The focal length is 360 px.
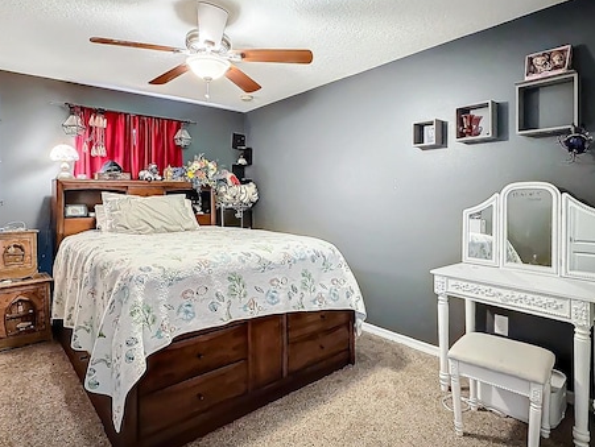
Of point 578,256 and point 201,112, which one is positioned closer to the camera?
point 578,256

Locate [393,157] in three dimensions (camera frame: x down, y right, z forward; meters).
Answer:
(-0.61, 0.87, 3.24)

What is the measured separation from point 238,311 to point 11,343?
7.63 feet

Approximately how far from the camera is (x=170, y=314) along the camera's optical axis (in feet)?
5.98

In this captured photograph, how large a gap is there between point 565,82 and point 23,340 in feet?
14.9

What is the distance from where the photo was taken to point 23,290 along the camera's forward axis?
3030mm

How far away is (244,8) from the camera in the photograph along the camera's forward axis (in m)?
2.18

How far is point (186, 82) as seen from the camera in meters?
3.67

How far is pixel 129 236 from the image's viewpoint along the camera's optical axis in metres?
2.90

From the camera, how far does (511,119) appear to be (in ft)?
8.18

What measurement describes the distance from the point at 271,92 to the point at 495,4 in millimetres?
2468

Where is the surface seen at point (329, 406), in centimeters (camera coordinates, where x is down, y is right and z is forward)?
(112, 19, 228)

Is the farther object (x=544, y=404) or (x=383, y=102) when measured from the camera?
(x=383, y=102)

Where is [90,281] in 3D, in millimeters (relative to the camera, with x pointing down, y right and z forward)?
(334, -1224, 2083)

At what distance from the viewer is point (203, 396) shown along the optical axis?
1994 mm

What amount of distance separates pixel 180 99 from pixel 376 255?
3.02 metres

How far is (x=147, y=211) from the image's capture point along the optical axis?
10.8ft

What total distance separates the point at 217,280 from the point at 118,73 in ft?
8.35

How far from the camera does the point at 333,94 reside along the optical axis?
375cm

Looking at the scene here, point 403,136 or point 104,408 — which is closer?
point 104,408

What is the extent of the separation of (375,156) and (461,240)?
1.10 meters

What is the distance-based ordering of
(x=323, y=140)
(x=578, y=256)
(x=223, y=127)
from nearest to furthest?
(x=578, y=256) < (x=323, y=140) < (x=223, y=127)

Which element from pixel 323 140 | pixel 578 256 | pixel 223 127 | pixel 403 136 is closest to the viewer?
pixel 578 256
